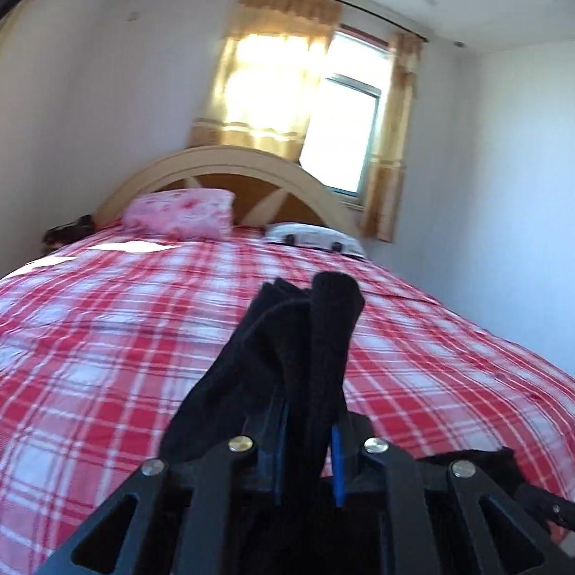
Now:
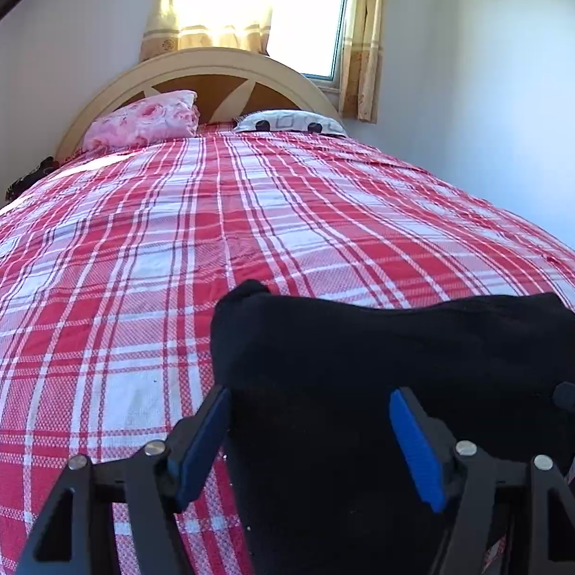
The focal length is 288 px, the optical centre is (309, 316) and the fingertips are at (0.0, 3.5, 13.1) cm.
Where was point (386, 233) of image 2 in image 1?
[389, 387]
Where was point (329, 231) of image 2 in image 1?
[346, 383]
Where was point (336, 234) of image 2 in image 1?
[349, 387]
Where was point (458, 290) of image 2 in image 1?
[439, 442]
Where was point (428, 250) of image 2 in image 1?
[421, 404]
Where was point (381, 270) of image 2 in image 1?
[382, 425]
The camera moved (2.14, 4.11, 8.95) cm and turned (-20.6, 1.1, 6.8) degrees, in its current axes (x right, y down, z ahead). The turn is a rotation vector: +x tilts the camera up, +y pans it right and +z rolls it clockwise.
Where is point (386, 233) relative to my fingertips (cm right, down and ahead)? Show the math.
In image 1: (389, 387)
Lens distortion: too large to triangulate
Depth by eye ≈ 32.2 cm
Right of the camera ≈ 9.0 cm
Down from the camera ≈ -9.9 cm
From the fingertips = (right, down, depth) - fingertips = (9.0, -9.9, 32.2) - (0.0, 3.5, 13.1) = (9.0, -13.4, 19.1) cm
Between the fingers? no
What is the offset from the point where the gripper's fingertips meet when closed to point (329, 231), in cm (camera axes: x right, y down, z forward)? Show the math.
In image 1: (346, 383)
Lens distortion: too large to triangulate
Depth by eye ≈ 32.4 cm
Right of the camera ≈ 2.3 cm
Down from the camera ≈ -9.9 cm
From the fingertips = (right, down, depth) - fingertips = (2.3, -9.9, 32.4) - (0.0, 3.5, 13.1) = (2.3, -13.4, 19.3) cm
Between the fingers? no
